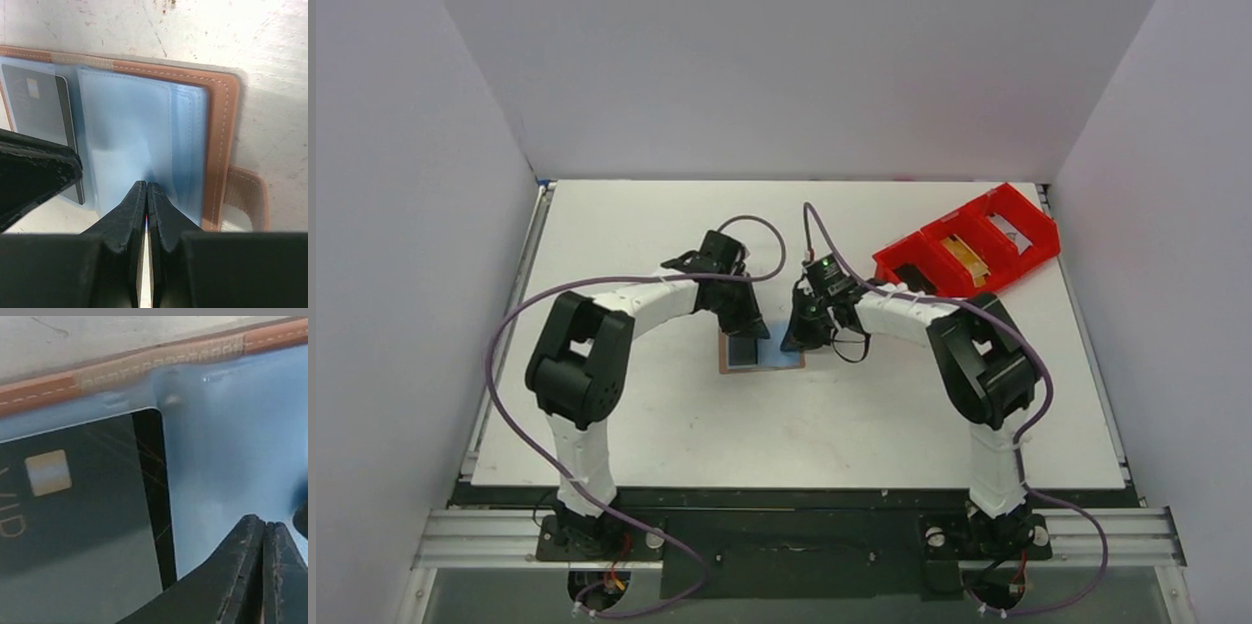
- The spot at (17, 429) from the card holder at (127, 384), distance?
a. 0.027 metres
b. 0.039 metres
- a
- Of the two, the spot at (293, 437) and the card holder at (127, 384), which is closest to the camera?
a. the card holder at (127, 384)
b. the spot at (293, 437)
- a
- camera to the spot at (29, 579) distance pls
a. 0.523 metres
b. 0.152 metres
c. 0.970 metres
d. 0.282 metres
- b
